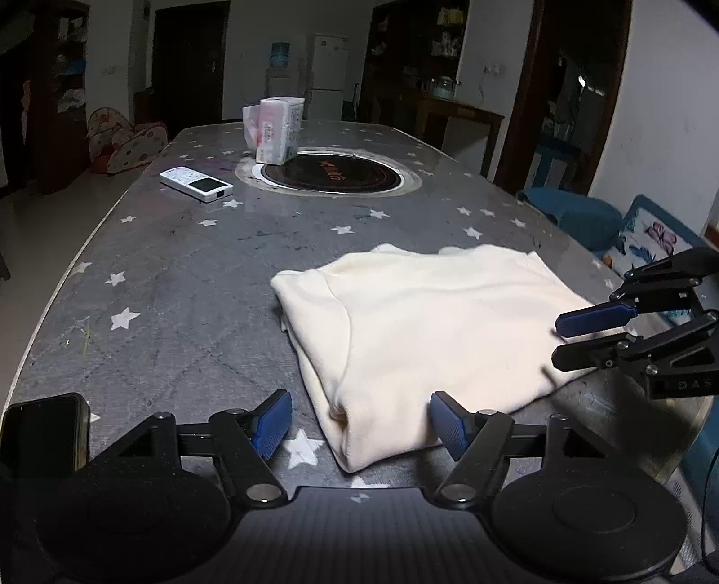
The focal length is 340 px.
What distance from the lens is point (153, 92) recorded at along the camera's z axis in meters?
2.870

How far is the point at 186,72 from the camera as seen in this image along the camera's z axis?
3.116 meters

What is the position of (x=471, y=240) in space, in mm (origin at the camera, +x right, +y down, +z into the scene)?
(132, -91, 379)

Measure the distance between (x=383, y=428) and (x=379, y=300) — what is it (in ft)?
0.334

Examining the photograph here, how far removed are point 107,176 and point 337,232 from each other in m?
3.432

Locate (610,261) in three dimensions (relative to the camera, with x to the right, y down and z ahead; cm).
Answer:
(111.0, -24.2, 117.4)

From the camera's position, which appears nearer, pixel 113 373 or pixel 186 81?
pixel 113 373

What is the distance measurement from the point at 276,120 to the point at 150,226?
29.1 centimetres

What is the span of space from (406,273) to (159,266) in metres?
0.221

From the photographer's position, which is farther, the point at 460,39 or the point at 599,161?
the point at 460,39

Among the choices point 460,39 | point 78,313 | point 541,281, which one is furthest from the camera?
point 460,39

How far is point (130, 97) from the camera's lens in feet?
8.284

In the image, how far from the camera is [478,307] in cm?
23.4

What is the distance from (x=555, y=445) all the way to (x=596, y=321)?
158 mm

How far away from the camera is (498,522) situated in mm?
49

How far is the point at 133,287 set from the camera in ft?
0.777

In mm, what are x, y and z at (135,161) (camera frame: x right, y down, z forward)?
(-2193, -1502, 2444)

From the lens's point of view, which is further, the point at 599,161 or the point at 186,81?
the point at 186,81

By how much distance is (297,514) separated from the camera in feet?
0.172

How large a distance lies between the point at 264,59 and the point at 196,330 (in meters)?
4.922

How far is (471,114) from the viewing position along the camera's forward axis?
81.04 inches

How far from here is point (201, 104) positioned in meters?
3.501

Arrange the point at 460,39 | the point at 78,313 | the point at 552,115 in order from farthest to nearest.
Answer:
1. the point at 552,115
2. the point at 460,39
3. the point at 78,313
